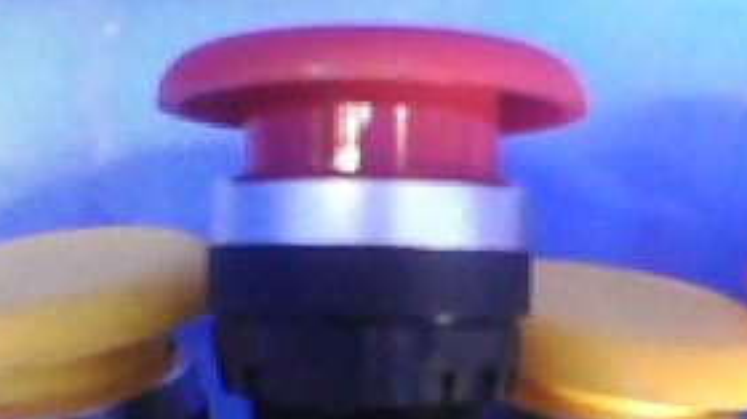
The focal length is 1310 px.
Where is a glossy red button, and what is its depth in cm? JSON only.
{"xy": [393, 102], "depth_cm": 10.4}
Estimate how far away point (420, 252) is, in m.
0.10
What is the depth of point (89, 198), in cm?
15.3
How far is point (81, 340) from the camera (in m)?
0.12
